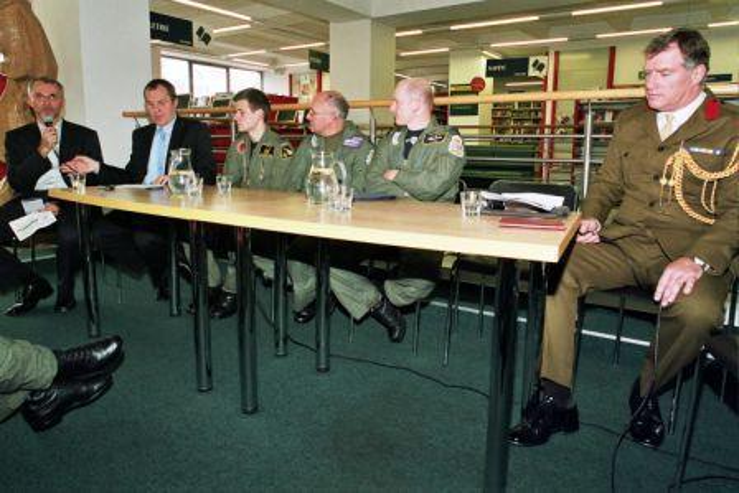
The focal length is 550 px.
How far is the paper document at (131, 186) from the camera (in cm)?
231.8
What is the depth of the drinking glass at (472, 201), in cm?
138.3
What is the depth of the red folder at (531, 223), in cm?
120.0
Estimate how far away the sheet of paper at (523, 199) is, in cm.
145.4
